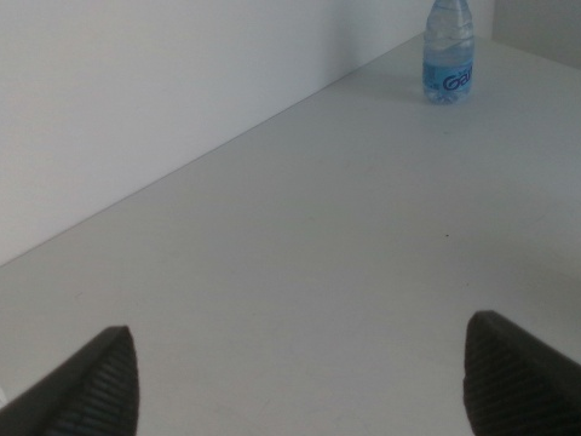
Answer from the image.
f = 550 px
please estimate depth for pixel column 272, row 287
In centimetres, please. Approximately 57.1 centimetres.
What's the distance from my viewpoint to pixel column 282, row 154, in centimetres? Approximately 73.3 centimetres.
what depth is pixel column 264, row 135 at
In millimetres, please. Approximately 774 millimetres.
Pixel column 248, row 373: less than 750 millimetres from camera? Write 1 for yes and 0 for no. 1
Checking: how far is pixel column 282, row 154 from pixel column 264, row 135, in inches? Approximately 2.3 inches.
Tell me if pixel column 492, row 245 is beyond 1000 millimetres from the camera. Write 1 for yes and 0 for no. 0
